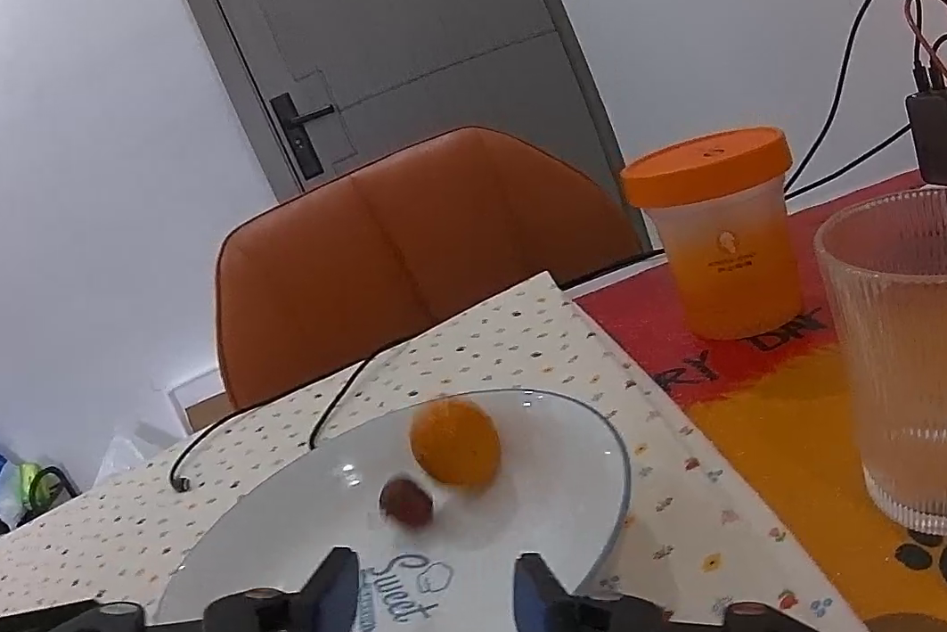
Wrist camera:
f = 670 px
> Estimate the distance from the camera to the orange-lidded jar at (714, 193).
about 31.1 centimetres
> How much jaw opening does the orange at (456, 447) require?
about 4.1 centimetres
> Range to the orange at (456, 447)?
about 29.4 centimetres
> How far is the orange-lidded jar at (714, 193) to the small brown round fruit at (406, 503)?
about 22.0 centimetres
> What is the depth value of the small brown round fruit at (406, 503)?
about 30.3 centimetres
